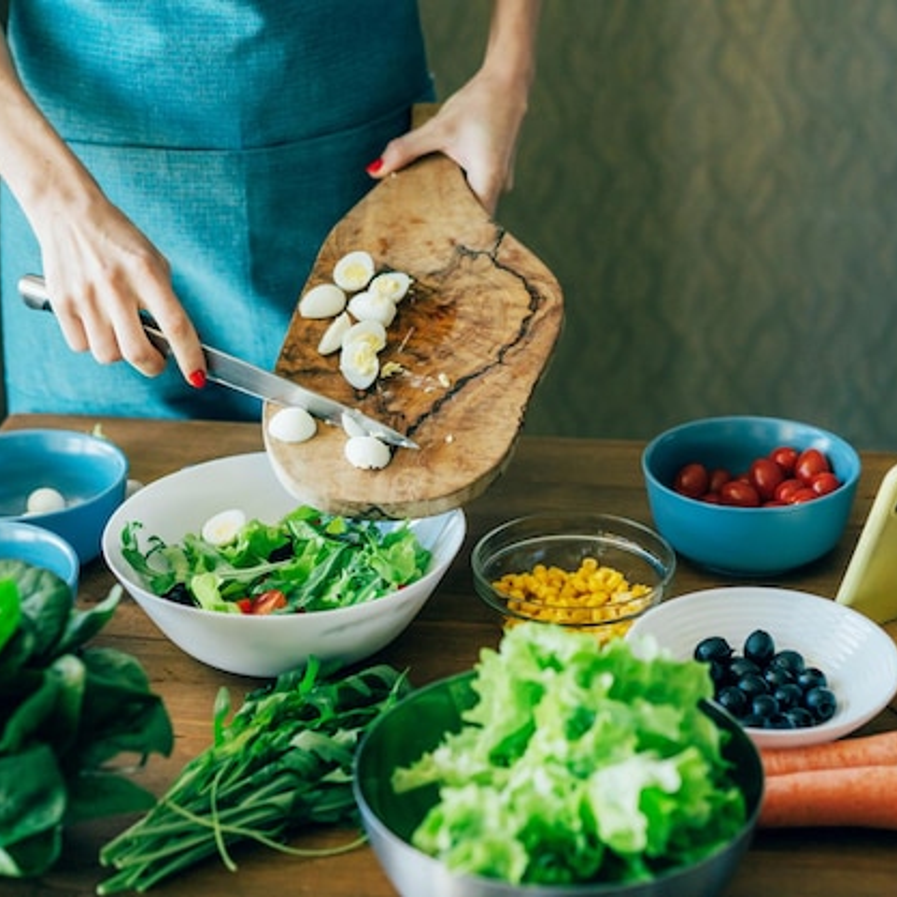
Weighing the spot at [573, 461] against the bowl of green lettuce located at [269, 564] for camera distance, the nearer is the bowl of green lettuce located at [269, 564].
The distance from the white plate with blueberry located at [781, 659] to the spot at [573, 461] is 38 cm.
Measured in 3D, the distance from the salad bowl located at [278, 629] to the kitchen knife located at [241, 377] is 23 cm.
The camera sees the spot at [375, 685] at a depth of 151 cm.
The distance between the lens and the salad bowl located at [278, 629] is 147 cm.
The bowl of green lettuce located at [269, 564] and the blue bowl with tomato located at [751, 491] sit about 35 cm from each other.
